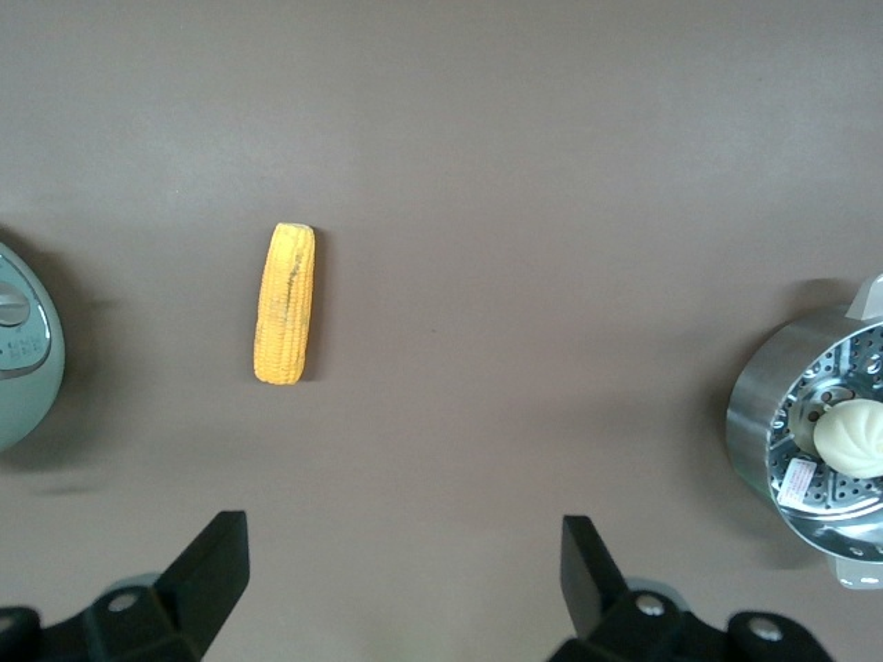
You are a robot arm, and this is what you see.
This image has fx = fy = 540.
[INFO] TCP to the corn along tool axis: 33.6 cm
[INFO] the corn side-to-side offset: Left 13.1 cm
